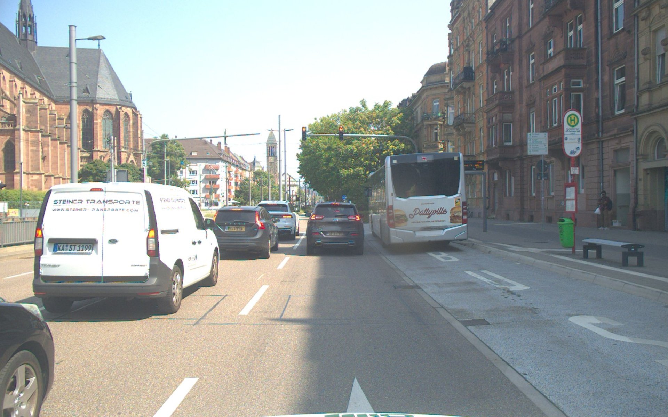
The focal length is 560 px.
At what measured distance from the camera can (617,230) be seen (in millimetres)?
24075

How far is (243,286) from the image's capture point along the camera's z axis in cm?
1087

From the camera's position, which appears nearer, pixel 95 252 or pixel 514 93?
pixel 95 252

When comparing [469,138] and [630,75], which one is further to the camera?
[469,138]

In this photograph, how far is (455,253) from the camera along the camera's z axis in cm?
1699

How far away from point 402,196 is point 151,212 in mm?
11005

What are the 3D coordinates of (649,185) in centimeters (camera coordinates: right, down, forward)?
(1318, -82, 2393)

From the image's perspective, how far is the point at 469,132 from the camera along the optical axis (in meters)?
52.1

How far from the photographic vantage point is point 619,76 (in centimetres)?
2660

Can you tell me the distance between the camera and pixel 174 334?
22.3 feet

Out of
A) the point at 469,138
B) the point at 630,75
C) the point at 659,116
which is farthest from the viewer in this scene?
the point at 469,138

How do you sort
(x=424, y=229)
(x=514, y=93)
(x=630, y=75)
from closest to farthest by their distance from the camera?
(x=424, y=229) < (x=630, y=75) < (x=514, y=93)

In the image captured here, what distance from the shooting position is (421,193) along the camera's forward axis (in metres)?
17.5

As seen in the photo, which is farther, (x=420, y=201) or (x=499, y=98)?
(x=499, y=98)

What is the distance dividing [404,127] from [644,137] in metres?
56.3

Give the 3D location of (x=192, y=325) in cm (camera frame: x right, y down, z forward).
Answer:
(-190, 148, 727)

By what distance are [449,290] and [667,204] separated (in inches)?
706

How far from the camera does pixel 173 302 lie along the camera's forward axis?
25.0 ft

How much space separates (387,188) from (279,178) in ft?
129

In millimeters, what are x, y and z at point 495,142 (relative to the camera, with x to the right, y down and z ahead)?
(11206, -4284, 40348)

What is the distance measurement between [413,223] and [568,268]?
6.51 meters

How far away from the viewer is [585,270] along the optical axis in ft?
35.3

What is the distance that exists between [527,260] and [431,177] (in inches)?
183
